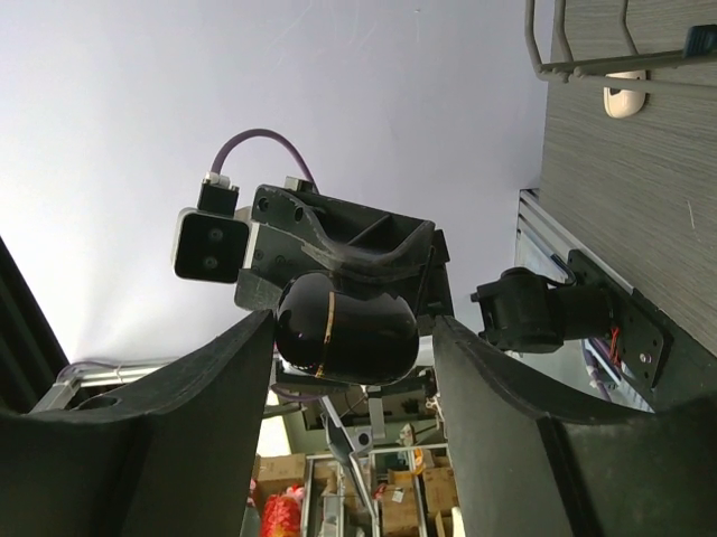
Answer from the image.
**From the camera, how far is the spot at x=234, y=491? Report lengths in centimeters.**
10.1 cm.

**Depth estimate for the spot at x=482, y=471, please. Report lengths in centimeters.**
8.6 cm.

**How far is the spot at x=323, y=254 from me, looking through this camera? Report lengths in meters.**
0.176 m.

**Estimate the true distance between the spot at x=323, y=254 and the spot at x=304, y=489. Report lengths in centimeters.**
421.3 cm.

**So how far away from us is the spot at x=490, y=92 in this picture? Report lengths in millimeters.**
675 mm.

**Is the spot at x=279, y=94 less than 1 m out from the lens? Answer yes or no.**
Yes.

